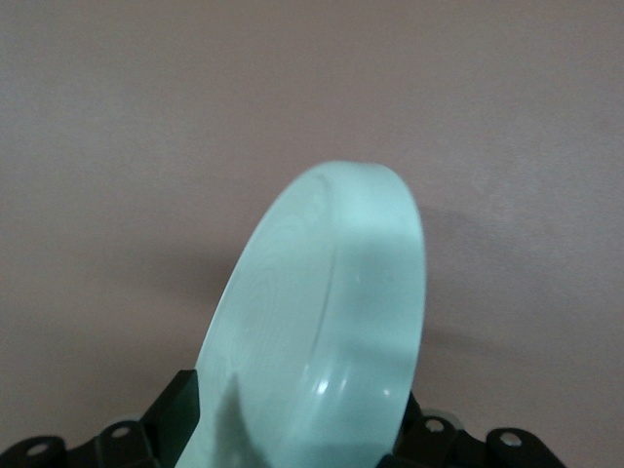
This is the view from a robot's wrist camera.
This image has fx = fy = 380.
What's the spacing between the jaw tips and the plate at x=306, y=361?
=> ~6.8 cm
